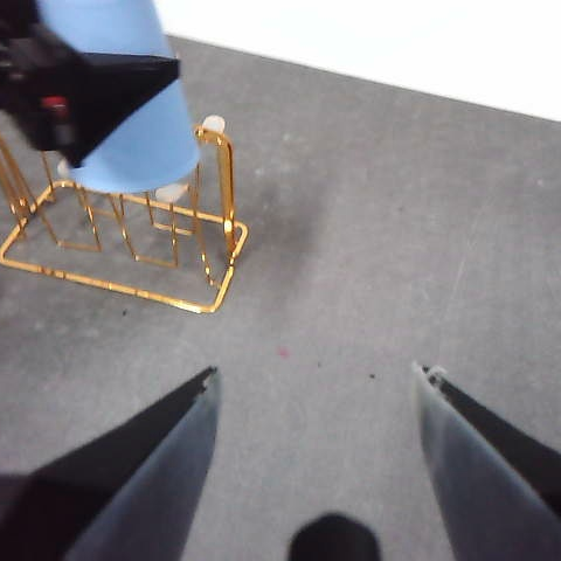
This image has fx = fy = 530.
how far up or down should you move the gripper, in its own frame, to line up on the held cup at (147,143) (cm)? Up 3 centimeters.
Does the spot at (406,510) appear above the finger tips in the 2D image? No.
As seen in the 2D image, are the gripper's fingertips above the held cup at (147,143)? No.
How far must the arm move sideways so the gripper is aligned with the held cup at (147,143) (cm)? Left 11 centimeters.
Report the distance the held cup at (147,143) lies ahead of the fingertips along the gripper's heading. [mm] 219 millimeters.
